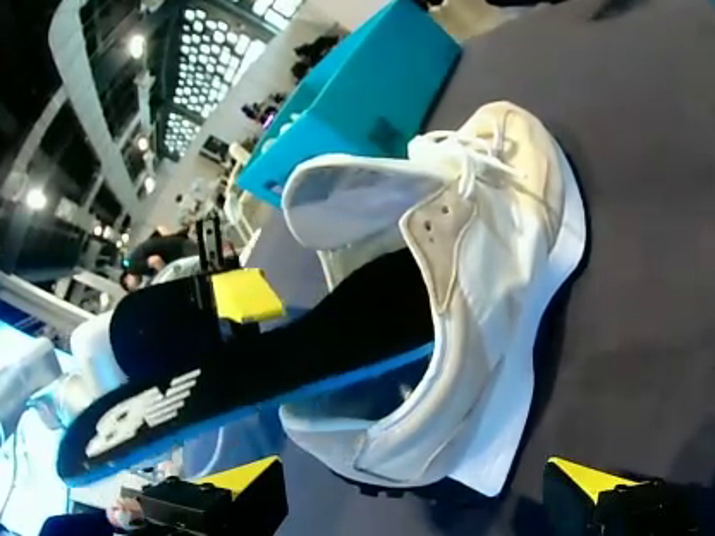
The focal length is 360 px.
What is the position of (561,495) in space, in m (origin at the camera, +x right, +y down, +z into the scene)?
(0.056, 0.063, 0.074)

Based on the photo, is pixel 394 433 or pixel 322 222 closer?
pixel 394 433

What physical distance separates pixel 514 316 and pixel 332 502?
9.26 inches

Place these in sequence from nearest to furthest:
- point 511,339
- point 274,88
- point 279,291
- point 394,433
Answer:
point 394,433, point 511,339, point 279,291, point 274,88

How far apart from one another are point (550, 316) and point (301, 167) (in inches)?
6.52

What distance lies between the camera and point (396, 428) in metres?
0.140

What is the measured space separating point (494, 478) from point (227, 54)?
26.094 feet

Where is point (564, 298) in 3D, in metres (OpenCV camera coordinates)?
(0.126, 0.015, 0.195)

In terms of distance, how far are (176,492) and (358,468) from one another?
0.091m

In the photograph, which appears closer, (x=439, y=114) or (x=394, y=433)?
(x=394, y=433)

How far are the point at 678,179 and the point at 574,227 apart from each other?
83 mm

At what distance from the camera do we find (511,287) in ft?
0.560

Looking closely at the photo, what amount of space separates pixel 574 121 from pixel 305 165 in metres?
0.240

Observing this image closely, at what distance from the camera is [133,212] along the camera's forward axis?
6.295m

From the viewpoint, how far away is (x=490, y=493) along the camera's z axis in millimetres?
160

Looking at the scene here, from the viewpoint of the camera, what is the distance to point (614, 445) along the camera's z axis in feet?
0.424

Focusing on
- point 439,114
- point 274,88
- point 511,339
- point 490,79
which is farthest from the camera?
point 274,88

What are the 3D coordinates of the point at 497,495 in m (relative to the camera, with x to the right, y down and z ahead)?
(0.078, 0.130, 0.166)

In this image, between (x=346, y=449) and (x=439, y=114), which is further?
(x=439, y=114)

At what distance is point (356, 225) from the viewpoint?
17.5cm

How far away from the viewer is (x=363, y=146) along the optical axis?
421mm

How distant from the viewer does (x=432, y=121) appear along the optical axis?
0.453 m

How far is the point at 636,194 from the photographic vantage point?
18.1cm
